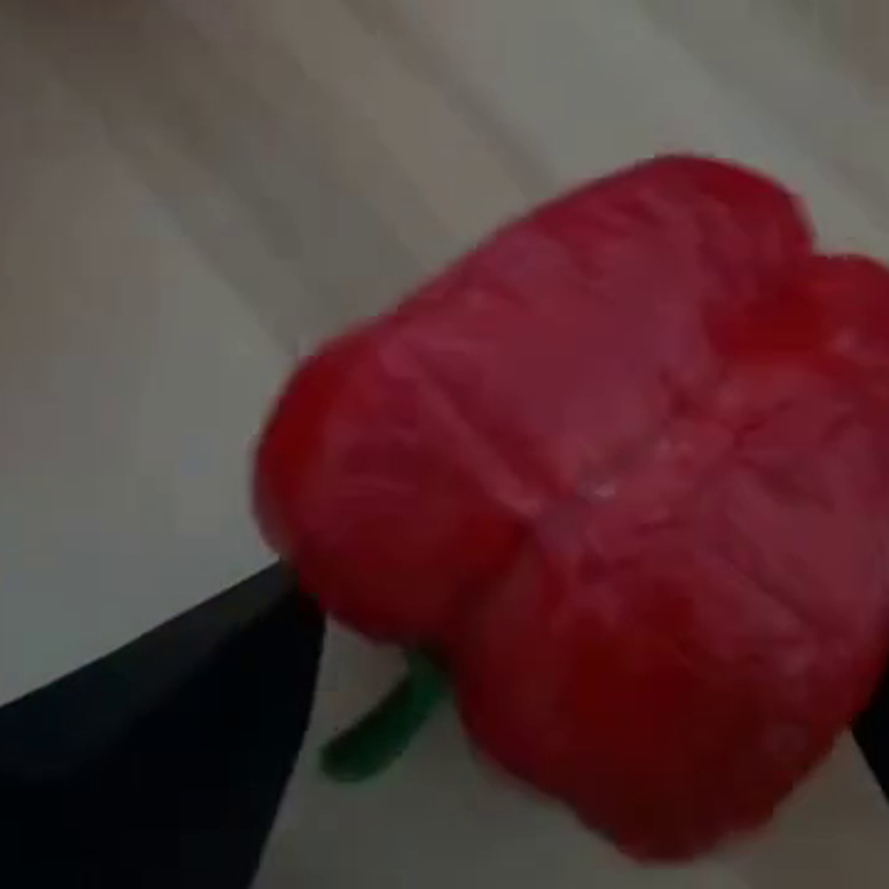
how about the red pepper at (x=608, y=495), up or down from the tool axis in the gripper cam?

Up

